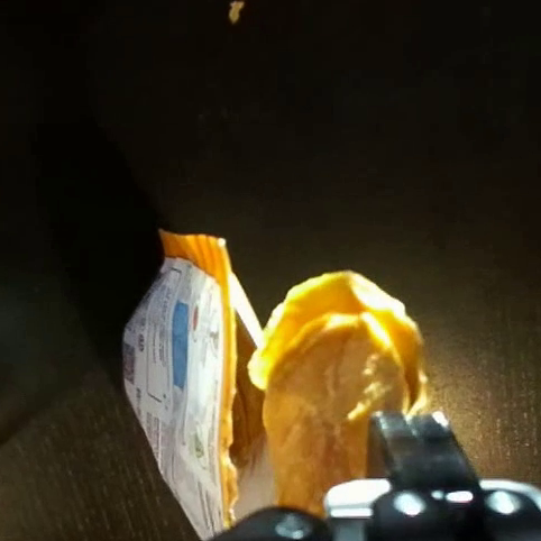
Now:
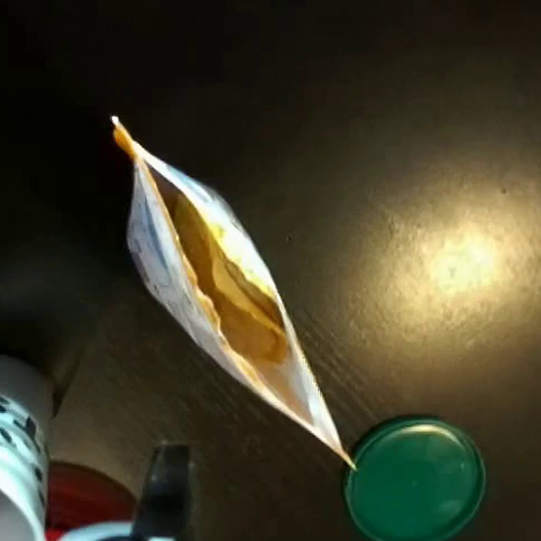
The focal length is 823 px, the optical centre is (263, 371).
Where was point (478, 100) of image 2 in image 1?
[516, 335]
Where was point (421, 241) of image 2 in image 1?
hidden
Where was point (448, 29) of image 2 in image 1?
[515, 258]
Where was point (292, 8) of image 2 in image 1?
[381, 176]
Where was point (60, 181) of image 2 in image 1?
[80, 241]
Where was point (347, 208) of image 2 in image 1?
hidden
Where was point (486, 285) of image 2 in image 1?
hidden
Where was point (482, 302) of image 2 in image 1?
hidden
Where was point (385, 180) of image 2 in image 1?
hidden
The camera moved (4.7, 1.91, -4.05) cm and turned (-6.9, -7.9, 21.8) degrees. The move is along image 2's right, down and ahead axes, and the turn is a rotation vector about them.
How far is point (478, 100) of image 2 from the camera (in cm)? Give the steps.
Match in image 1: (516, 335)
Lens distortion: small
Corrected for the turn = (516, 335) rotated by (6.9, 7.9, -21.8) degrees = (596, 111)
Disparity in x = 596 - 478 = 118 px
Pixels from centre = 596 - 263 = 333 px
Depth = (focal length * move right - pixels from centre * move ahead) / disparity = (823 * 4.7 - 333 * (-4.05)) / 118 = (3868.1 - (-1348.65)) / 118 = 5216.75 / 118 = 44.2 cm
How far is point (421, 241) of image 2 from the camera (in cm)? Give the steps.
Match in image 1: hidden, so can't triangulate
Depth ≈ 46.1 cm
